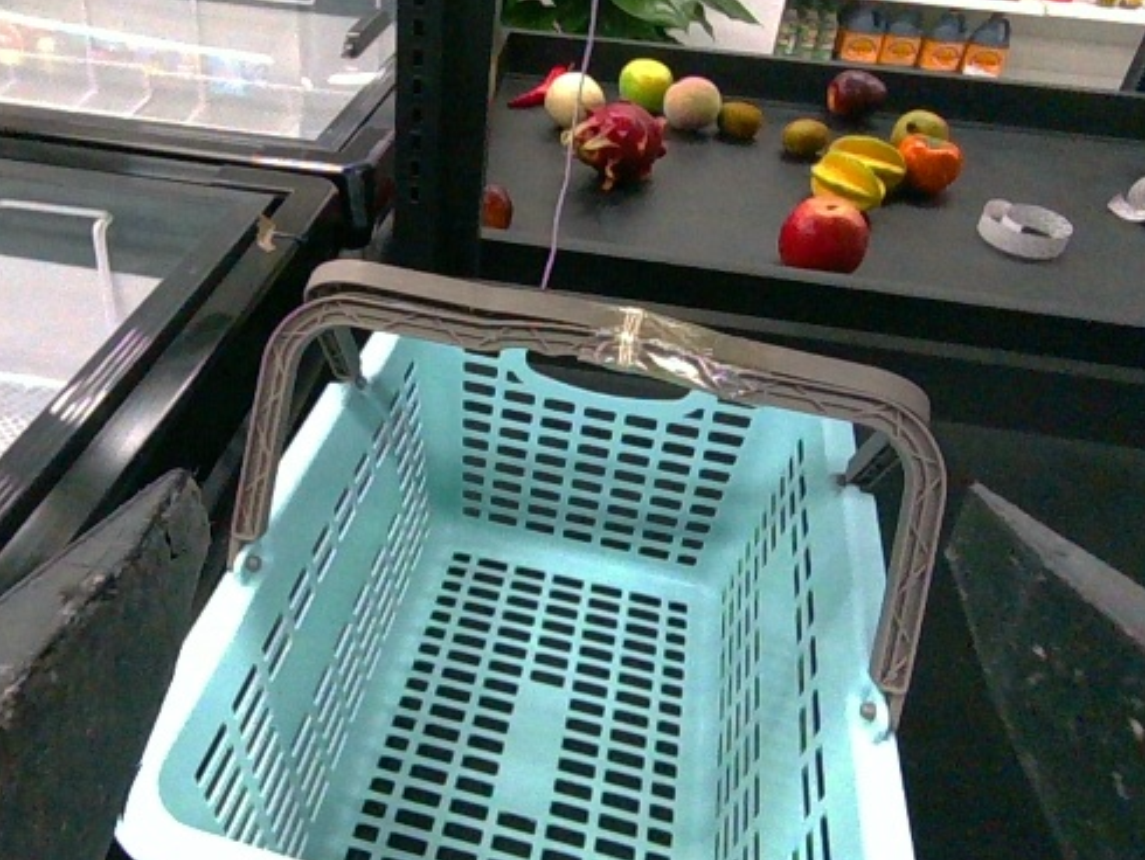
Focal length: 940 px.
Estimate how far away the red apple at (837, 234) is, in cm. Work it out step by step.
Physical size ~ 9.5 cm
Edge pixels: (782, 229), (868, 237)
Size in the image = sqrt((868 - 782)**2 + (237 - 229)**2) = 86 px
Depth = focal length * physical size / size in the image = 940 * 9.5 / 86 = 103.8 cm
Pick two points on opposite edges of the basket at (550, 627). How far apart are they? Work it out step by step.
Physical size ~ 29.3 cm
Edge pixels: (232, 567), (917, 622)
Size in the image = sqrt((917 - 232)**2 + (622 - 567)**2) = 687 px
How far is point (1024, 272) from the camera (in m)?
1.123
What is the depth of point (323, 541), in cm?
48.3
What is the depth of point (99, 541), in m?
0.084
